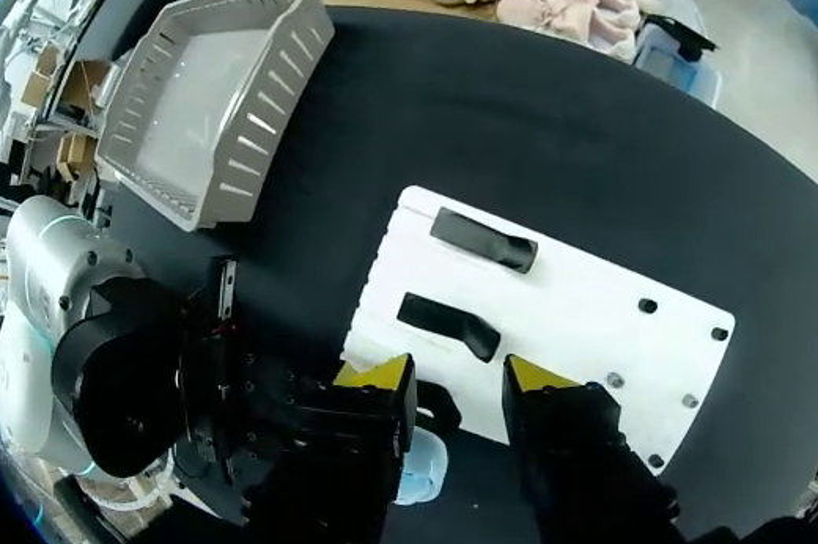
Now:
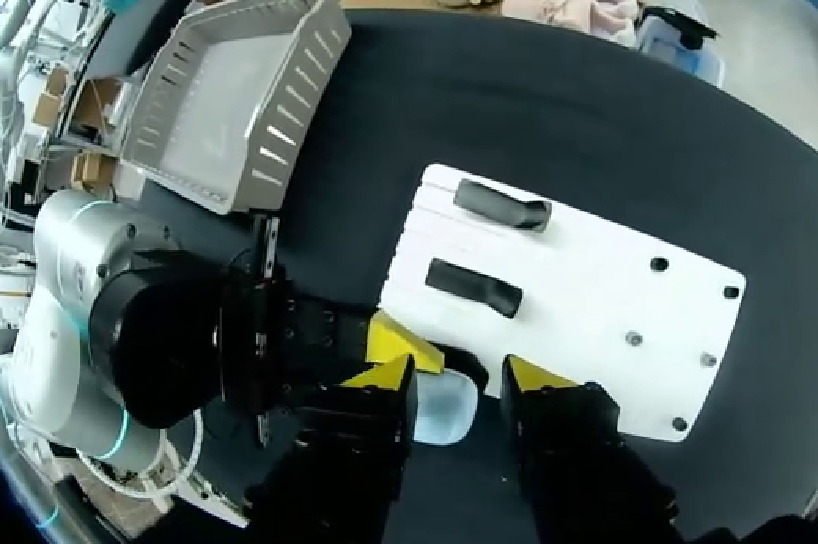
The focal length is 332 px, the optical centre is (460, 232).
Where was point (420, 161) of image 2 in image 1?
[399, 179]
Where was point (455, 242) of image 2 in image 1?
[431, 274]
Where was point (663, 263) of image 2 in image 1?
[651, 305]
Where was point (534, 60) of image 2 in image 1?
[528, 74]
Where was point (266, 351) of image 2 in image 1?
[229, 397]
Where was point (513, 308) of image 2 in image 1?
[489, 353]
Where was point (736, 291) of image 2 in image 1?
[725, 333]
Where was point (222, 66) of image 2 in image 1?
[203, 59]
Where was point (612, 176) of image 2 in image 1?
[605, 208]
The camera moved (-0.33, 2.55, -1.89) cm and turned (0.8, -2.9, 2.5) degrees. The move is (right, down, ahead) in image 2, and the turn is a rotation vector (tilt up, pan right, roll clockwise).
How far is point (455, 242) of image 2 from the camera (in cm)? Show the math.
Same point in image 1: (431, 274)
Lens distortion: small
With the camera's turn undone = (431, 274) rotated by (-0.8, 2.9, -2.5) degrees = (450, 279)
Shift in y = 279 - 242 = 37 px
Pixels from centre = 279 - 232 = 47 px
Depth = (focal length * move down - pixels from centre * move ahead) / shift = (332 * 2.55 - 47 * (-1.89)) / 37 = (846.6 - (-88.83)) / 37 = 935.43 / 37 = 25.3 cm
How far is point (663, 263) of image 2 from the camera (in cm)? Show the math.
Same point in image 1: (651, 305)
Lens distortion: too large to triangulate
Depth ≈ 21.9 cm
